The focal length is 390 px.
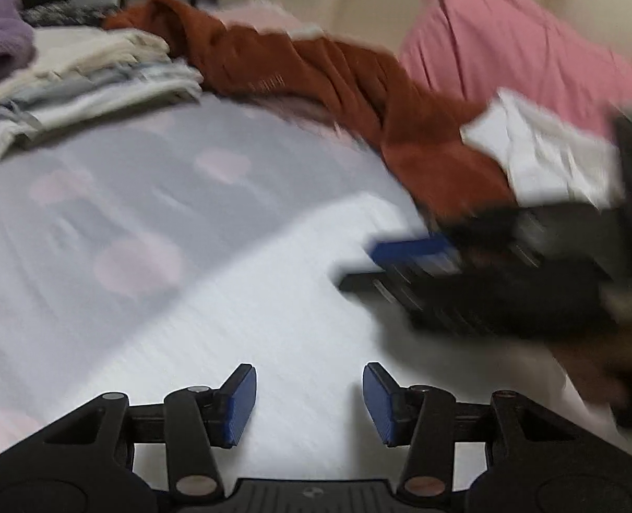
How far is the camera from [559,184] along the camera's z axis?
1.329 feet

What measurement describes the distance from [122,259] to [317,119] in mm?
365

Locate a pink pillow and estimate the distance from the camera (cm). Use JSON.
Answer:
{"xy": [519, 46], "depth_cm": 52.9}

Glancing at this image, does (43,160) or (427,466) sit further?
(43,160)

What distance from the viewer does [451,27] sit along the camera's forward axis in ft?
1.891

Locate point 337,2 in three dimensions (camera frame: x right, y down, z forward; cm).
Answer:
(5.6, -65.6, 82.8)

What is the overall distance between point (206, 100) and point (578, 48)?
2.122ft

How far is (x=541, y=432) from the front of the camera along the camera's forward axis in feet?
0.236

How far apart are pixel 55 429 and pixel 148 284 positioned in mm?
203

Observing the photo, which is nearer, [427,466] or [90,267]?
[427,466]

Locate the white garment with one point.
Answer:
(300,307)

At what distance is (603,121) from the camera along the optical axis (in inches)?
18.50

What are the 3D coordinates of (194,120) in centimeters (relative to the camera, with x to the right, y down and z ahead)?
(-16.6, -18.9, 48.5)

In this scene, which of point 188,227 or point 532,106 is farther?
point 532,106

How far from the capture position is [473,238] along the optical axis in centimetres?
17.5

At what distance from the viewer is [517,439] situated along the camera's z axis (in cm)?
6.6

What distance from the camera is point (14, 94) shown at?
1.049 ft

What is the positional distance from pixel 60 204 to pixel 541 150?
58.6 cm

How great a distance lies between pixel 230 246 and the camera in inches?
12.32
